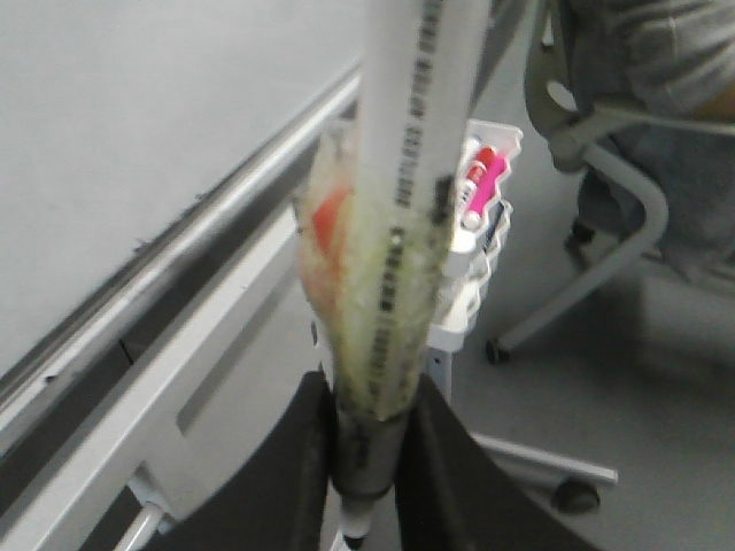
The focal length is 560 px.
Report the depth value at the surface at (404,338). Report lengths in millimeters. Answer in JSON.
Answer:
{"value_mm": 88}
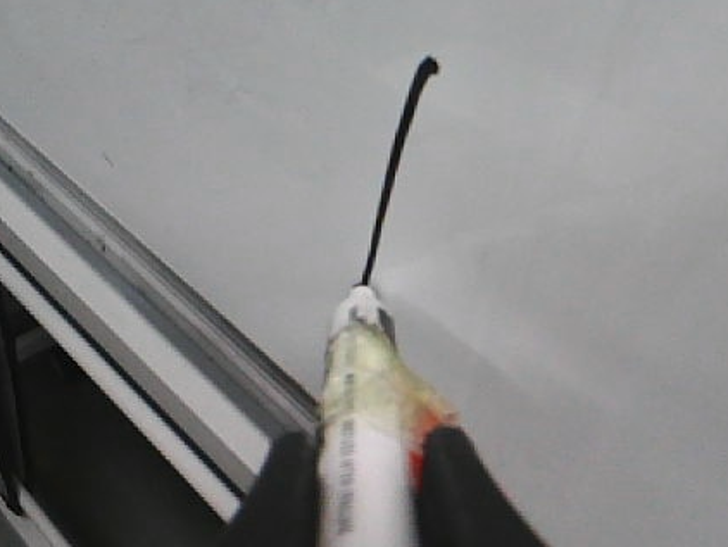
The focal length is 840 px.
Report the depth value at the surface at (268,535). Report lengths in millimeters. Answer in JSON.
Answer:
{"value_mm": 85}
